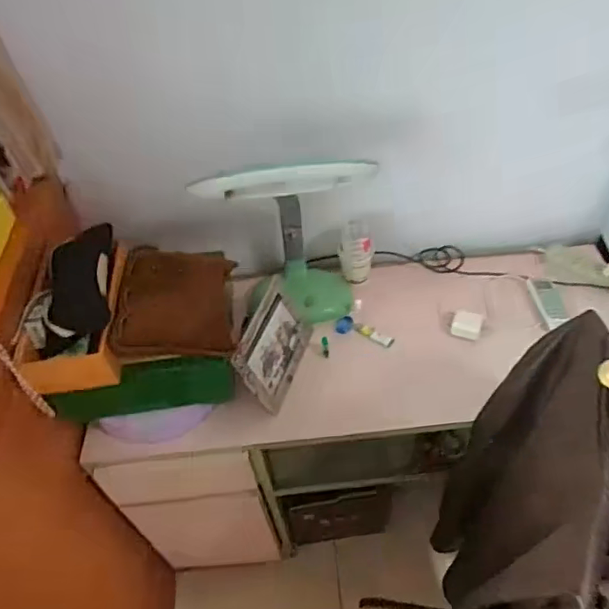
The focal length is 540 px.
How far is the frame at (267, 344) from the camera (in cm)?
94.3
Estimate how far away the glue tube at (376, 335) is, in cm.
102.0
